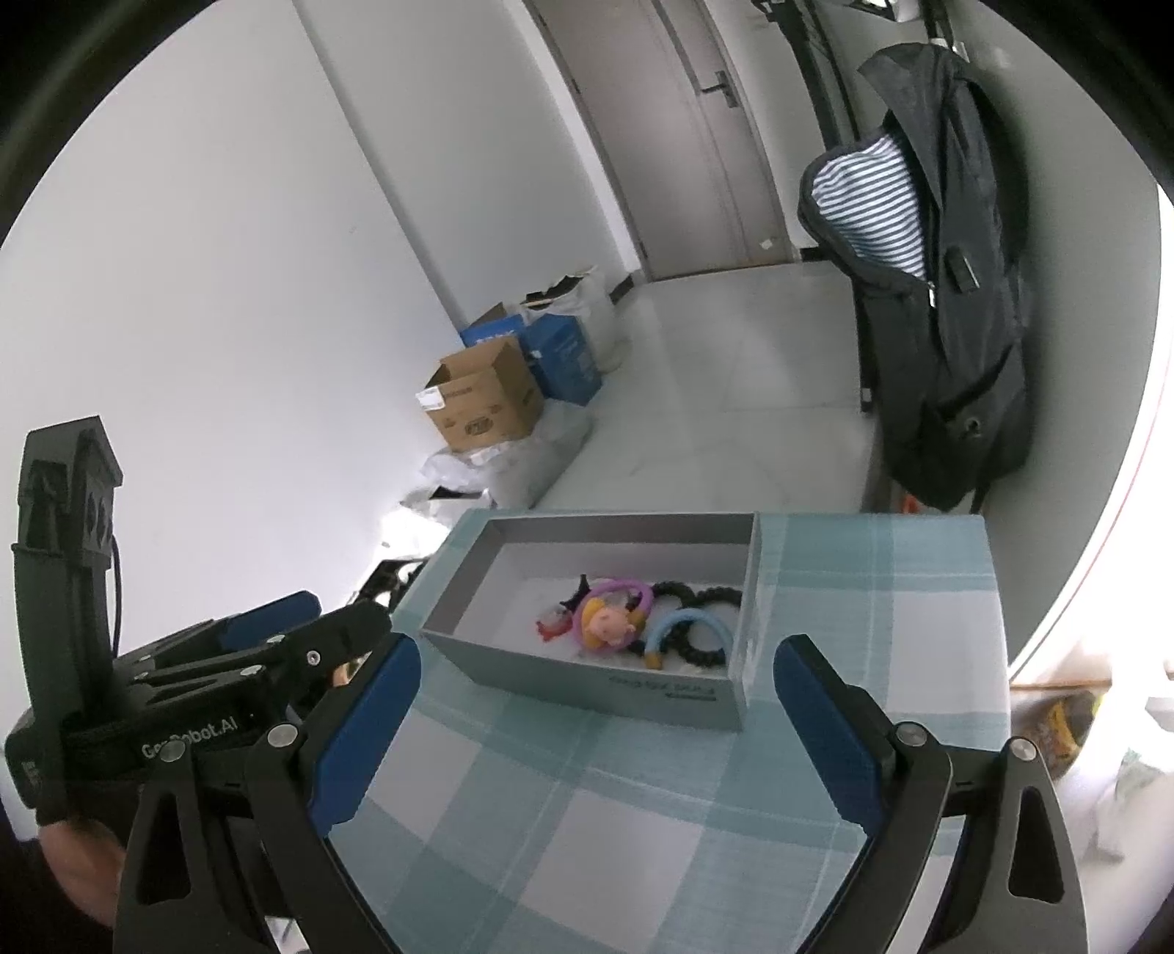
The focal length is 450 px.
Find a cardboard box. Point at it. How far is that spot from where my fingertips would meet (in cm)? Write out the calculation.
Where the fingertips would meet: at (604, 633), depth ≈ 12.9 cm
Cardboard box: at (483, 395), depth ≈ 107.8 cm
Ahead = object depth - fingertip depth = 107.8 - 12.9 = 94.9 cm
Right of the fingertips ≈ -29.4 cm
Down from the fingertips ≈ -31.8 cm
Distance = sqrt(ahead^2 + right^2 + down^2) = sqrt(94.9^2 + (-29.4)^2 + (-31.8)^2) = 104.3 cm
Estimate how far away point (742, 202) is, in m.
1.807
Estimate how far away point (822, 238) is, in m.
0.286
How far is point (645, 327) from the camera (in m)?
1.799
